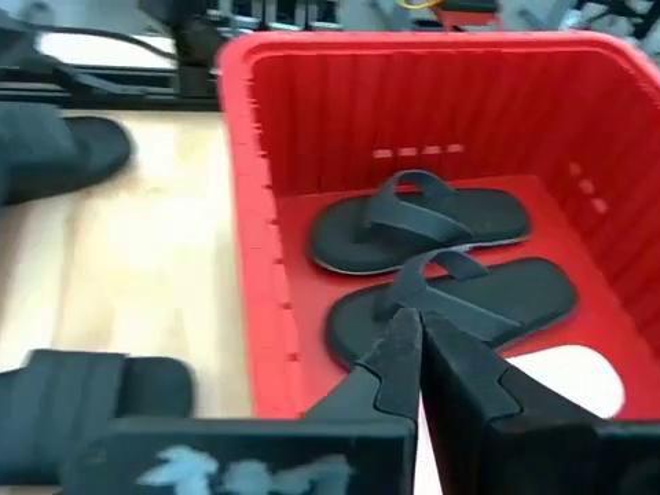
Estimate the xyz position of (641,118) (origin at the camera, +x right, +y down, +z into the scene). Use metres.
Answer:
(0.330, -0.137, 0.438)

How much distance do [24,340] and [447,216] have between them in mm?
448

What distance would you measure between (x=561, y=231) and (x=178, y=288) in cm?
47.3

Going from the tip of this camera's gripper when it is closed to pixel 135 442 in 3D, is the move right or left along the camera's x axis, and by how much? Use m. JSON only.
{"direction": "left", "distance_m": 0.037}

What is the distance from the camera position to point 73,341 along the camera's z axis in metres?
0.431

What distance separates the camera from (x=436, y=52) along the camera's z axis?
0.438m

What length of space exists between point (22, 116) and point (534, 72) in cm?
56.2

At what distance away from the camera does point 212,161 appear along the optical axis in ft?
1.949

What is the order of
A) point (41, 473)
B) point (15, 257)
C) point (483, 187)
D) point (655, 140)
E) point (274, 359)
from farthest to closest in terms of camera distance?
point (483, 187)
point (15, 257)
point (655, 140)
point (41, 473)
point (274, 359)

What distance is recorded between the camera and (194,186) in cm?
56.5

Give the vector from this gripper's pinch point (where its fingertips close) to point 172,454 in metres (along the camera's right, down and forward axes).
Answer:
(-0.034, -0.003, -0.071)

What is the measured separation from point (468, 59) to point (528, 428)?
1.547ft

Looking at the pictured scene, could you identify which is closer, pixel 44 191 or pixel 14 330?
pixel 14 330

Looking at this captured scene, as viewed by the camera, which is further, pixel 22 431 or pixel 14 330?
pixel 14 330

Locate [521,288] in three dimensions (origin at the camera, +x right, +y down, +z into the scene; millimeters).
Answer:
(213, 45, 473)

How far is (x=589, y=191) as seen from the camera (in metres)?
0.524

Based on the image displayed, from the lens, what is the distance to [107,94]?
0.608m

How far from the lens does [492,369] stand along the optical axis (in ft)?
0.230

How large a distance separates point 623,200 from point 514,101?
0.169m

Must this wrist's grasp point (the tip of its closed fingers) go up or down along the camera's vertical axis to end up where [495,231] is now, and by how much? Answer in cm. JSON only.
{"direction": "up", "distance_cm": 3.9}

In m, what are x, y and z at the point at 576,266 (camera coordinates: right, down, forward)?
(0.308, 0.023, 0.524)

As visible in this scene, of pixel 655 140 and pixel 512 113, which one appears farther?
pixel 512 113

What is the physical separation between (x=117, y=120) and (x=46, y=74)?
9.0 cm

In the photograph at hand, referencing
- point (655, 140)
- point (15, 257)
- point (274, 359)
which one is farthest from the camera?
point (15, 257)

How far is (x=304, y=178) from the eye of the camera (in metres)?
0.544

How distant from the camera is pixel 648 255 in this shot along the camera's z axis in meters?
0.446

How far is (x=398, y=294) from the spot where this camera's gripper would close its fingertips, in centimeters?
32.9
